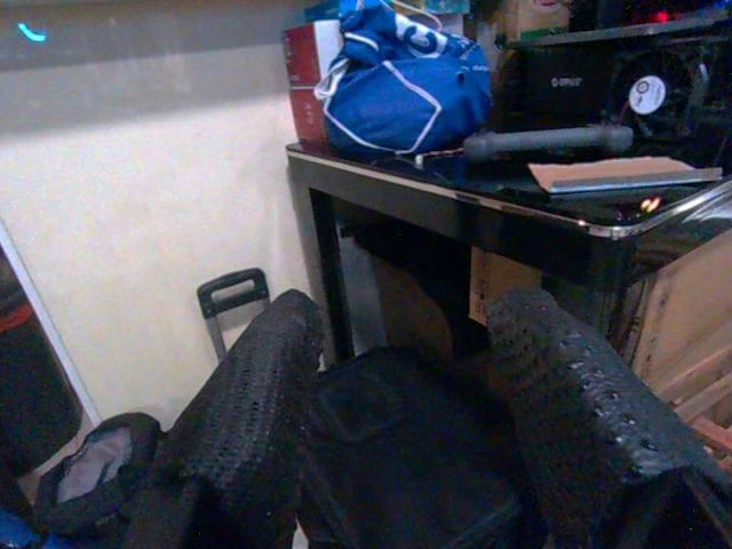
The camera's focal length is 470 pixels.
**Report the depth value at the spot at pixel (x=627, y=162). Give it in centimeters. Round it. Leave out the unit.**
52

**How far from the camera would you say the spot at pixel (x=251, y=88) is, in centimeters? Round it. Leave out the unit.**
92

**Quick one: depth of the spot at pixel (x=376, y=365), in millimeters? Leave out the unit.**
948

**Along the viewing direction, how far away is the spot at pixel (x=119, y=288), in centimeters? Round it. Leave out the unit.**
91

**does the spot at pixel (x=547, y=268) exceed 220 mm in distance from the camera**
Yes.

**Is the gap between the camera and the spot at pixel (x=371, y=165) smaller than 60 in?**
Yes.

